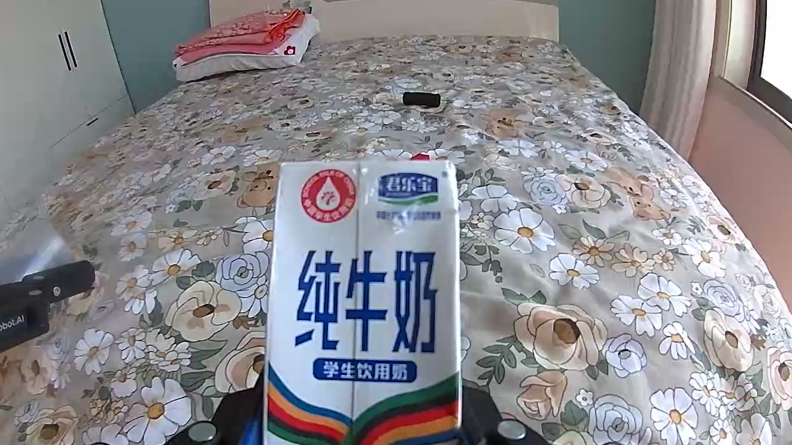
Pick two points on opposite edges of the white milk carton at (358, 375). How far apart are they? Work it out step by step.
Real span: about 4.6 cm
Edges: (267, 373), (459, 379)
Span in the image = sqrt((459 - 267)^2 + (379 - 373)^2) = 192 px
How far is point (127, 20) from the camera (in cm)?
164.2
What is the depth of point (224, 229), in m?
0.495
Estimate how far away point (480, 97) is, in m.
0.813
